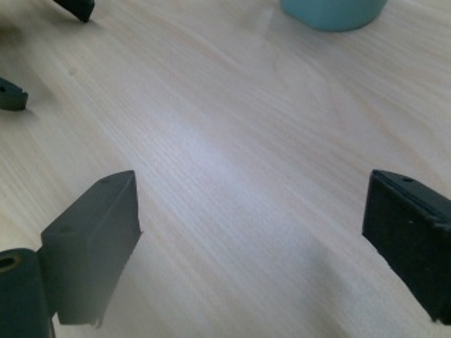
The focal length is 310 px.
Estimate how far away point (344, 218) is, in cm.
14.1
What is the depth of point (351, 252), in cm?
13.5
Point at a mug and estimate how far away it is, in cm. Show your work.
Location: (333, 16)
Endpoints: (289, 15), (378, 15)
Apparent size = 378 − 289 = 89 px
Real size ≈ 5.6 cm
Distance from the camera = focal length × real size ÷ apparent size = 310 × 5.6 ÷ 89 = 19.5 cm
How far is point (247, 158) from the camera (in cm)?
16.0
